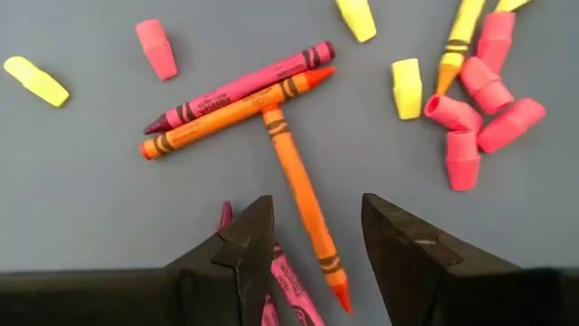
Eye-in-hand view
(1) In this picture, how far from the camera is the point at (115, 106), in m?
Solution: 0.141 m
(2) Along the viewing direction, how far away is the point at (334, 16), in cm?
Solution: 13.7 cm
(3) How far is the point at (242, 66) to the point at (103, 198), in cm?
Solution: 8.9 cm
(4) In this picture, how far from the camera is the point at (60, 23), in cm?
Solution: 14.7 cm
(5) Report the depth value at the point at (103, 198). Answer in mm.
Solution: 136 mm
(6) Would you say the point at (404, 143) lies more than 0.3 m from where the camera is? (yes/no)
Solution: no
